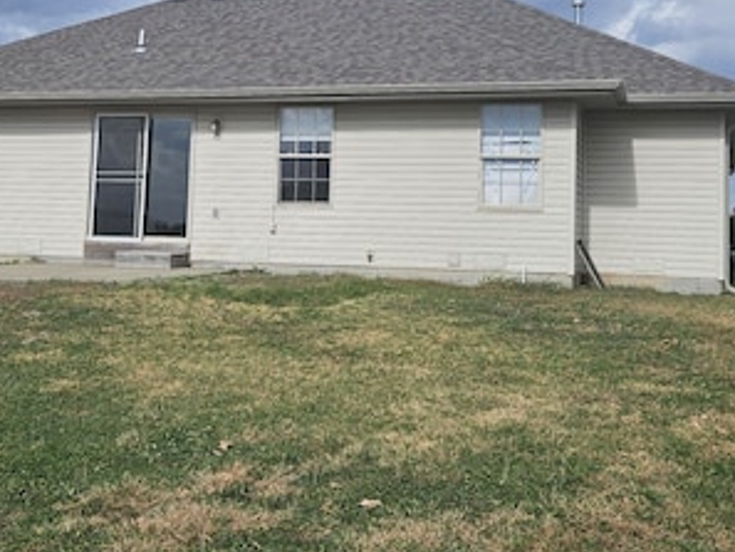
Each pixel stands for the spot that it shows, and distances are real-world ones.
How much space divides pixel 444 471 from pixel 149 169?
10.7m

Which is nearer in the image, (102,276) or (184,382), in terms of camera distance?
(184,382)

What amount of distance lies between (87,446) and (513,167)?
8939mm

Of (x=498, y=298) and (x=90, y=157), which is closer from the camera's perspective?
(x=498, y=298)

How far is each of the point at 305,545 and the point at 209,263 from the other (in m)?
10.6

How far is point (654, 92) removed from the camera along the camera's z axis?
13081mm

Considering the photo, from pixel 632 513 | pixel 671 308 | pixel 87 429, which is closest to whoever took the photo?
pixel 632 513

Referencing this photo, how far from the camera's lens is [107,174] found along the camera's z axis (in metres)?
14.8

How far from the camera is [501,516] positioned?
14.3 ft

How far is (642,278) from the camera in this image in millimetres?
13852

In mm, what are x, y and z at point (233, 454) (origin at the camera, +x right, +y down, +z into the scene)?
(-714, 937, 5258)

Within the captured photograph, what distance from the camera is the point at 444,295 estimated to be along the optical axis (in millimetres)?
11403

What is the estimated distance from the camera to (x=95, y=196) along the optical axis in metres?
14.9

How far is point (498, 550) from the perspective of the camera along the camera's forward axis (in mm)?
3966

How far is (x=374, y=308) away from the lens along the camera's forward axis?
33.8 ft

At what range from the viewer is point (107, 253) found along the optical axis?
14771 mm

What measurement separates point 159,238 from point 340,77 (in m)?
3.71

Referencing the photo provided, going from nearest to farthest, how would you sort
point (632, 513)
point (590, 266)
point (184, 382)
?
point (632, 513) → point (184, 382) → point (590, 266)

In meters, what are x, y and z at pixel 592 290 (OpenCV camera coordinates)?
(2.99, 0.17, 12.95)

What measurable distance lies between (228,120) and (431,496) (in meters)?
10.5

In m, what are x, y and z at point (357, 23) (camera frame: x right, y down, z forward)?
(-0.17, -4.29, 16.02)

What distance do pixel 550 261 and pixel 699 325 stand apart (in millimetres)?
3752

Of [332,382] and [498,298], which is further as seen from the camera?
[498,298]
